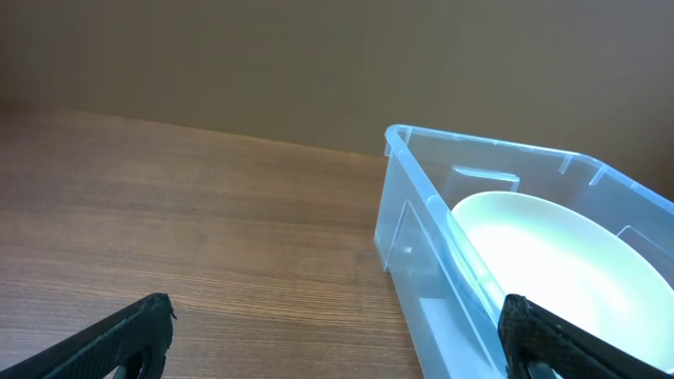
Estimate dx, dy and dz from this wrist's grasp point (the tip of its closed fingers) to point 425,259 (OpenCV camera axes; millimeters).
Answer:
(70, 21, 174)

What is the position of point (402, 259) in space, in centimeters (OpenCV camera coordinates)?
(6.1, 6.5, 32.1)

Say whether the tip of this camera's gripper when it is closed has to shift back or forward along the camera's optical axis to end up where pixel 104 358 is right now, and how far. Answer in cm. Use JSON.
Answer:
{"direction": "back", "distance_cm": 2.6}

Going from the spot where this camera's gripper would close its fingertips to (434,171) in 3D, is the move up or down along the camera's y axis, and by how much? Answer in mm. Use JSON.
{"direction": "up", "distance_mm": 56}

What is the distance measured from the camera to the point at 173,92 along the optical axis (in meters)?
0.564

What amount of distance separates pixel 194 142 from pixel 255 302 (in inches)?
13.45

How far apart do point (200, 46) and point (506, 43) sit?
0.486 metres

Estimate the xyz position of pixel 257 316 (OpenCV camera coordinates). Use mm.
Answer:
(-69, 108, 293)

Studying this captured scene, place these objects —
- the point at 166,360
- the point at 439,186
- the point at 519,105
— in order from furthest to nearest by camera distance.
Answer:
the point at 519,105 → the point at 439,186 → the point at 166,360

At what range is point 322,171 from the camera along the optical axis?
0.549 metres

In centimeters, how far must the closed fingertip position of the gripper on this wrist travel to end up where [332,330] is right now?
21.9

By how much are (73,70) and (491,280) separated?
2.174ft

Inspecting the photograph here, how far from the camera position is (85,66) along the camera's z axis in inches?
21.15

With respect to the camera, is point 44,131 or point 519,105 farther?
point 519,105

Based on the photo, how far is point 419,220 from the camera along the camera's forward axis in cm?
27.5

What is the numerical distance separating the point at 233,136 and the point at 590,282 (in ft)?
1.777

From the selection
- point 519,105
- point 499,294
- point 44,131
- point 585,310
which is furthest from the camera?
point 519,105

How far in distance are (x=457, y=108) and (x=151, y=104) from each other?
526 millimetres

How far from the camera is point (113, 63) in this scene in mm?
537

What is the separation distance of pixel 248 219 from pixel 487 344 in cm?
29.7

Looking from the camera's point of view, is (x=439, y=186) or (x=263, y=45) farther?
(x=263, y=45)

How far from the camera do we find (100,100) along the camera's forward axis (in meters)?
0.564

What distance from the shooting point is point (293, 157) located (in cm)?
57.0

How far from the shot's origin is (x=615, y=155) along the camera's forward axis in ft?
2.170

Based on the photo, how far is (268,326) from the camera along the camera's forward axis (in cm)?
28.6

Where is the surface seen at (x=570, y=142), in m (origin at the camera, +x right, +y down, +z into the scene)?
(0.441, -0.091, 0.644)

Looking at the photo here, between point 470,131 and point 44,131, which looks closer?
point 44,131
